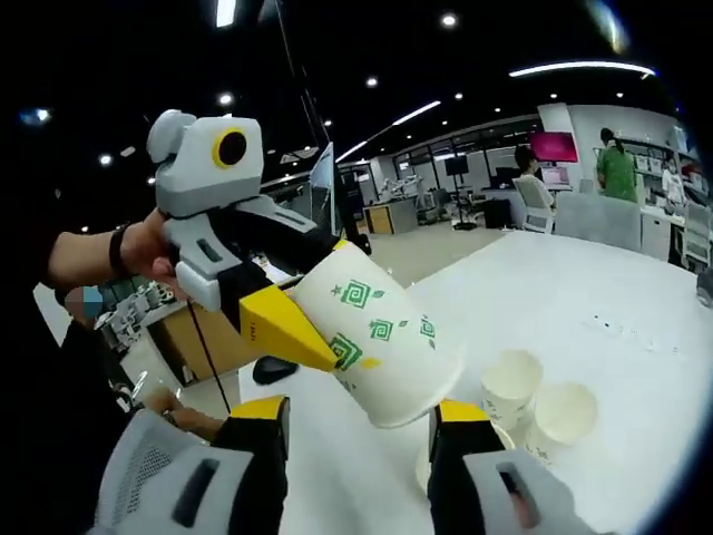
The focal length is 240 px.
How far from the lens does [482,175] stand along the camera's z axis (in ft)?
13.279

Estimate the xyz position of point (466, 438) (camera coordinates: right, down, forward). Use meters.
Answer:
(0.040, 0.056, 0.065)

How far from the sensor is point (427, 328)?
0.329ft

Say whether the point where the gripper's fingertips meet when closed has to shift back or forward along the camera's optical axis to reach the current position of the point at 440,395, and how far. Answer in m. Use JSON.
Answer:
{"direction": "back", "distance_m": 0.039}

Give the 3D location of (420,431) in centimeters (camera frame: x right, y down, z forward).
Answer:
(7.9, 18.2, 24.4)

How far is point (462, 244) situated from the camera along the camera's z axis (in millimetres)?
3270

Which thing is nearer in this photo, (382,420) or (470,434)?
(470,434)

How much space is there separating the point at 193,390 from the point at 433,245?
368.7 cm

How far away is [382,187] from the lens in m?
5.191

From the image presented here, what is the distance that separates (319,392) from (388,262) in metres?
3.038

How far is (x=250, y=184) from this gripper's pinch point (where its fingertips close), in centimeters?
15.9

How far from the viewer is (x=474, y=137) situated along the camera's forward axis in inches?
153.20

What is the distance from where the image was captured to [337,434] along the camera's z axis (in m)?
0.272

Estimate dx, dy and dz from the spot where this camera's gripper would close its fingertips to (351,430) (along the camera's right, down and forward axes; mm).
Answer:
(-19, 140, 145)

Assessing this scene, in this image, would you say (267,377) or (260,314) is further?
(267,377)

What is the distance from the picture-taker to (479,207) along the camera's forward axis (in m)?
3.963

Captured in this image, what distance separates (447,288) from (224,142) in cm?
57.5

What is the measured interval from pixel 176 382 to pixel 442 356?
2421 mm

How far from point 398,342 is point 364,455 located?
0.229m

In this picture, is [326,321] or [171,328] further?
[171,328]

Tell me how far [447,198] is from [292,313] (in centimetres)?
574.8

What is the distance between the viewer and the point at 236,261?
109 mm

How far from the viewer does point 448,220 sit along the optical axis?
4913 millimetres

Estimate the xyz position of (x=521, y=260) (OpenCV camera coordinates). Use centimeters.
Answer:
(51.7, -8.1, 60.2)

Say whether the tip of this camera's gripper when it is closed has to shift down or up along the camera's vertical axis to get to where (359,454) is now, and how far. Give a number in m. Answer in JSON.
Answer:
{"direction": "down", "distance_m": 0.151}

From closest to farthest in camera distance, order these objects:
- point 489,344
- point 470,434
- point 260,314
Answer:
point 470,434, point 260,314, point 489,344

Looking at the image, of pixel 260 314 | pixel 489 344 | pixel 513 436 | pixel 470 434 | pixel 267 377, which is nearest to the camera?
pixel 470 434
